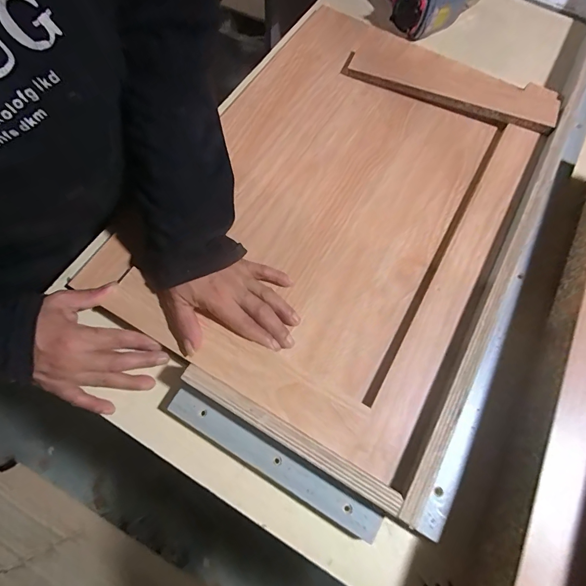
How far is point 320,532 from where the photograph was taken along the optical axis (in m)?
0.33

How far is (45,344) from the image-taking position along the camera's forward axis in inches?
12.98

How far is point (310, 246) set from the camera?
0.43 metres

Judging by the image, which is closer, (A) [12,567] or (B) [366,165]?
(B) [366,165]

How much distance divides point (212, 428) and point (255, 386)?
0.06m

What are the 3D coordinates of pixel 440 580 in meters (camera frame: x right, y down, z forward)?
(0.134, 0.262, 0.328)

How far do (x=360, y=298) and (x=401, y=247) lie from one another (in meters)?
0.09

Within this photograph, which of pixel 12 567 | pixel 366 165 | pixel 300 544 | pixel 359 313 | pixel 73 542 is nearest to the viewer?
pixel 300 544

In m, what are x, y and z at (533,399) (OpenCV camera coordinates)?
(0.242, 0.108, 0.368)

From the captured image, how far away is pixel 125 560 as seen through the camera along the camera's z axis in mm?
832

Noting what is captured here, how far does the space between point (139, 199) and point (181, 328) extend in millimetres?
136

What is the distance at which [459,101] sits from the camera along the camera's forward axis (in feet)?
1.68

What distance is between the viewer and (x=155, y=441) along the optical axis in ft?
1.15

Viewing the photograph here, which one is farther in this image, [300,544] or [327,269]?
[327,269]

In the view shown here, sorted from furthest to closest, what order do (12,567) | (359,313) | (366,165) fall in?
(12,567) > (366,165) > (359,313)

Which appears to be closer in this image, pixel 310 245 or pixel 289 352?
pixel 289 352

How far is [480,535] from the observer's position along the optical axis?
331 millimetres

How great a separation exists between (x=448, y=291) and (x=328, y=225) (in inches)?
6.26

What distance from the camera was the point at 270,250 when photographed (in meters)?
0.42

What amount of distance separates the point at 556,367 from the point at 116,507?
3.635 feet

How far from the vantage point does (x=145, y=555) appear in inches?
35.00

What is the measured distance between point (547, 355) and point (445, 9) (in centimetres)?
51.4

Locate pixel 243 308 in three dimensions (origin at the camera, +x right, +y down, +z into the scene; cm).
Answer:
(-5.0, 1.7, 36.6)
